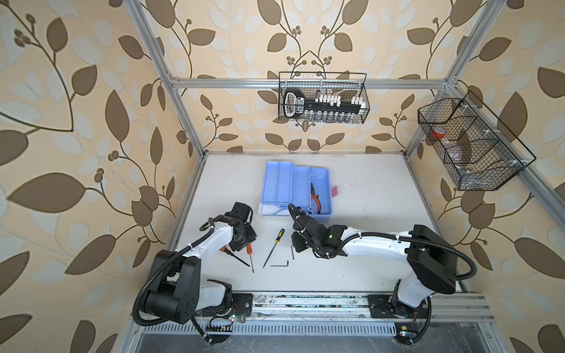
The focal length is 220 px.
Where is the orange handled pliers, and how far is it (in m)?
(313, 196), 1.032 m
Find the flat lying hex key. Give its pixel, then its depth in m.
(287, 265), 0.842 m
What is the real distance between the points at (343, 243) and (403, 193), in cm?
64.3
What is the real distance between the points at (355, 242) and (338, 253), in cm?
7.1
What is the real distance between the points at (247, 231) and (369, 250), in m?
0.456
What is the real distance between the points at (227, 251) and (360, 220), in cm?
58.3
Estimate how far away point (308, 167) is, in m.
1.046
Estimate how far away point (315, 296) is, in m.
0.785
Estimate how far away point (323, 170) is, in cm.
107.2
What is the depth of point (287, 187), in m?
0.948
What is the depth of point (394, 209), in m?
1.007
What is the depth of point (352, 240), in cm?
56.5
